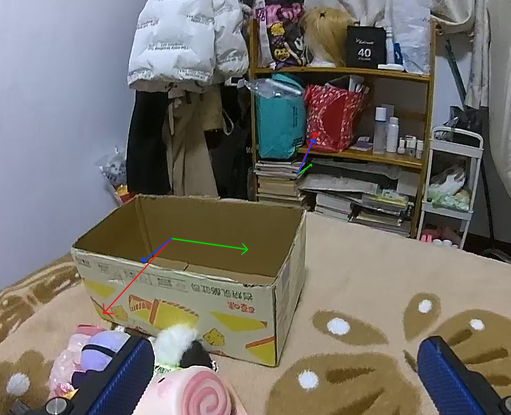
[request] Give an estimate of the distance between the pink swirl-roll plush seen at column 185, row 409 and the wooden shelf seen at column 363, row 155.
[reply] 1.096 metres
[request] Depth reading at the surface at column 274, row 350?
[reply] 0.277 metres
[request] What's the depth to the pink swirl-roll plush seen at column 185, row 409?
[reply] 0.176 metres
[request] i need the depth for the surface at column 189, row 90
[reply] 1.159 metres
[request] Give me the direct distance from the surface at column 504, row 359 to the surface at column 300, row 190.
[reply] 1.065 metres
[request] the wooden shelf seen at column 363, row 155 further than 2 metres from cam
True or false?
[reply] false
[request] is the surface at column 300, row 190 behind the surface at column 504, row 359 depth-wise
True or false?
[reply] true
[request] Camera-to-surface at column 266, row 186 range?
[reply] 1.309 metres
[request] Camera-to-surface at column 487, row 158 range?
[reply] 1.056 metres
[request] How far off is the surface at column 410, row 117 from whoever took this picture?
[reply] 1.166 metres
